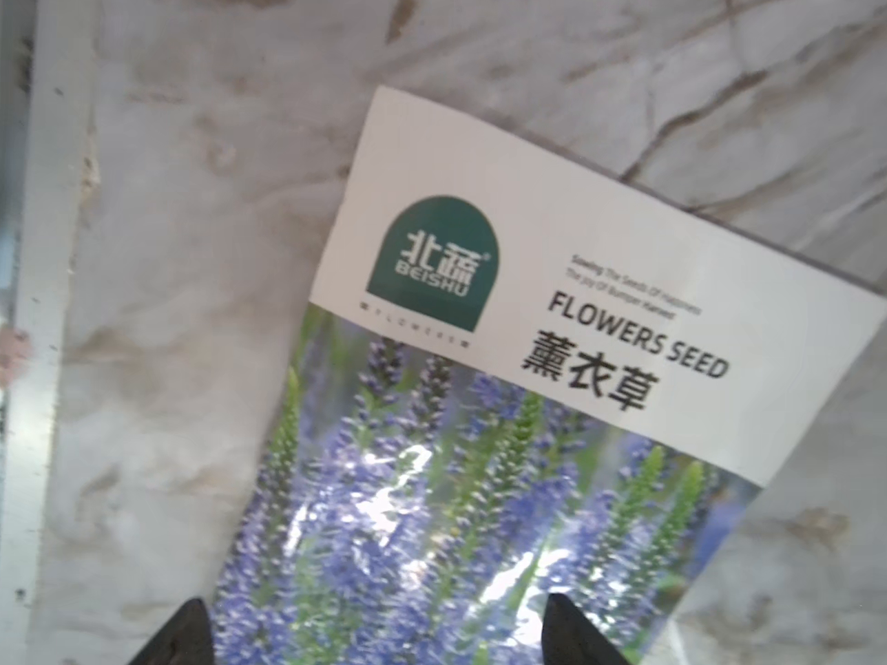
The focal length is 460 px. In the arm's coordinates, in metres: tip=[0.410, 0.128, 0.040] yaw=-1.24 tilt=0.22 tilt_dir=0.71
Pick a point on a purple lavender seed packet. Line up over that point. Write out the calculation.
Purple lavender seed packet: pixel (478, 463)
Spot straight below the gripper: (389, 541)
Gap right in the image ≈ 0.021 m
Gap up in the image ≈ 0.020 m
Image right, in the arm's axes = (cos(yaw), sin(yaw)) = (cos(-1.24), sin(-1.24)) = (0.325, -0.946)
Image up, in the arm's axes = (-sin(yaw), cos(yaw)) = (0.946, 0.325)
Move = gap right × image right + gap up × image up = 0.021 × (0.325, -0.946) + 0.020 × (0.946, 0.325) = (0.026, -0.013) m
New position = tip + move = (0.410, 0.128) + (0.026, -0.013) = (0.436, 0.115) m
Distance to move = √(0.026² + (-0.013)²) = 0.029 m
Lined up already (within 0.02 m)? 0.029 ≥ 0.02, so no
